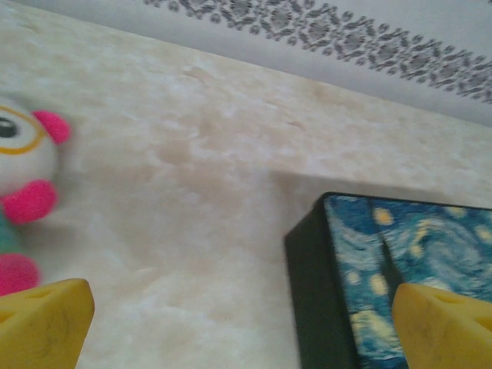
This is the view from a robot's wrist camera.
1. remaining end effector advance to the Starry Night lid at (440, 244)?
about 0.145m
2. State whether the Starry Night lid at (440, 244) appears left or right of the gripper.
right
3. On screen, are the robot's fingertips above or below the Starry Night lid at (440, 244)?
below
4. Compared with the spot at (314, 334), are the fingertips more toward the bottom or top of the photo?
top
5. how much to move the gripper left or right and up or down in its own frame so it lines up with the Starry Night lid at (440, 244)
right 0.172m and down 0.087m
